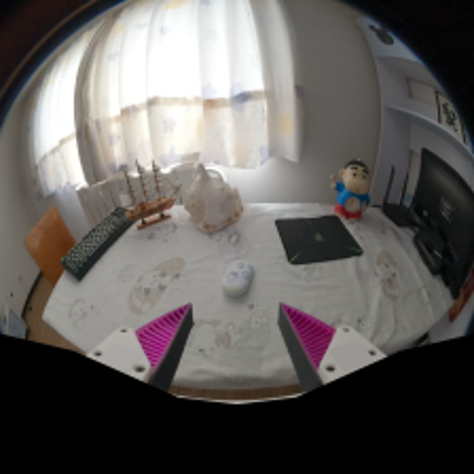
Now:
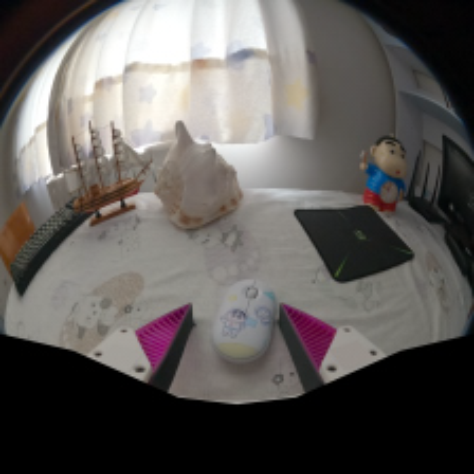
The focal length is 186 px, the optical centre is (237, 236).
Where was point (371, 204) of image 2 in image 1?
[339, 213]
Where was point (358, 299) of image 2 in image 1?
[303, 274]
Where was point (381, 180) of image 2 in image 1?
[346, 196]
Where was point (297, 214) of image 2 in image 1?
[277, 223]
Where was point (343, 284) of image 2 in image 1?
[295, 265]
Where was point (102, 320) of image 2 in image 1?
[162, 283]
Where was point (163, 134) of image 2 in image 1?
[184, 156]
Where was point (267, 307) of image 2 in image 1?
[248, 272]
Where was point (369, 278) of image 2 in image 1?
[314, 264]
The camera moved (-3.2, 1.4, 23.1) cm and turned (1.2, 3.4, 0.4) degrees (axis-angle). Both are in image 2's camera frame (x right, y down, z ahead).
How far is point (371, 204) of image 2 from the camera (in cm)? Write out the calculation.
Same point in image 1: (339, 213)
Lens distortion: too large to triangulate
Depth by eye ≈ 41.8 cm
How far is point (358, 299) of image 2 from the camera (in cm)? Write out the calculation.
Same point in image 1: (303, 274)
Lens distortion: too large to triangulate
Depth by eye ≈ 20.5 cm
